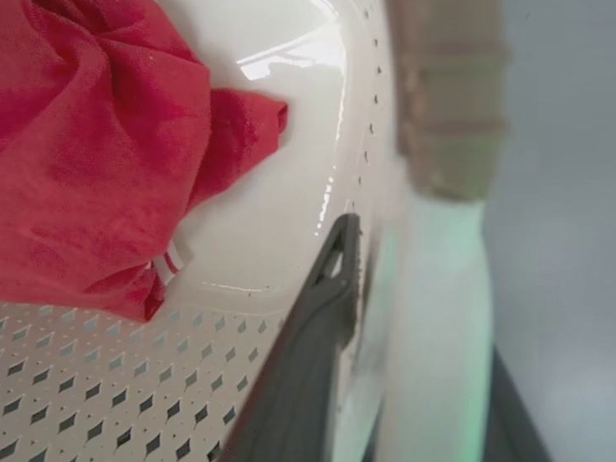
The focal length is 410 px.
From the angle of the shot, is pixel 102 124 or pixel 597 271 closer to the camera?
pixel 102 124

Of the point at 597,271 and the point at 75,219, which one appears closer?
the point at 75,219

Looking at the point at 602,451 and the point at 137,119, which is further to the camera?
the point at 602,451

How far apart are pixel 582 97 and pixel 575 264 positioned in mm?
110

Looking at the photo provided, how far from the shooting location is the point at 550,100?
23.2cm

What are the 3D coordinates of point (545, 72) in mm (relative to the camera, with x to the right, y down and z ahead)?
(143, -96, 226)

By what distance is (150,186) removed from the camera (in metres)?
0.184

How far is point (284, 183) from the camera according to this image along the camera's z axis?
0.750 ft

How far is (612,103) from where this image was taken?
0.223 meters

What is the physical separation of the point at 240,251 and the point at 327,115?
3.60 inches

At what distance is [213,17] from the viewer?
0.203 m

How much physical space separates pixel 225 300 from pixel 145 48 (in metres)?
0.140

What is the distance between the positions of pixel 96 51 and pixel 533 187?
0.814ft

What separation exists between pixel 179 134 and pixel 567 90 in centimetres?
22.1

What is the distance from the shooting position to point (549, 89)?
0.753ft

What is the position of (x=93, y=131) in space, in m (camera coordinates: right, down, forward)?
(-0.082, -0.038, 0.170)

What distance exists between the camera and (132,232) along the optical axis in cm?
19.0

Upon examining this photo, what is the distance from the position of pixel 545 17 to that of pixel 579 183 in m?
0.107

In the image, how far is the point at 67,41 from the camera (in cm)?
16.7

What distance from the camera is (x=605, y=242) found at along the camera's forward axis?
25.3 cm

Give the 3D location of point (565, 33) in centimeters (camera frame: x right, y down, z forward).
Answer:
(14.9, -11.6, 21.4)
